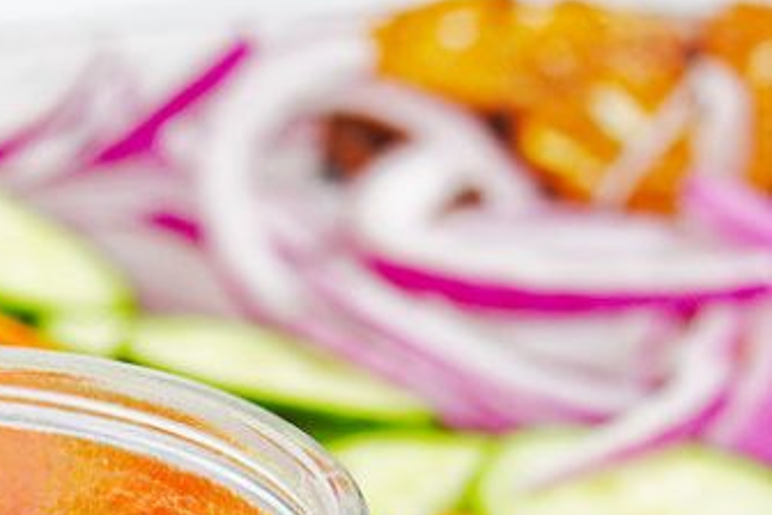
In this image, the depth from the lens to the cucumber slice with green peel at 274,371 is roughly 60 centimeters.
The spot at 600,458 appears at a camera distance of 58 centimeters.
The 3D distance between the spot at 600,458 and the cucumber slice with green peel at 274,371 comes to 4 centimeters.
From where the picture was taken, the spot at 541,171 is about 67 centimeters away.
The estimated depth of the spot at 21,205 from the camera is 66 centimeters.
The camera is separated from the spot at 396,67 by 69 centimeters.
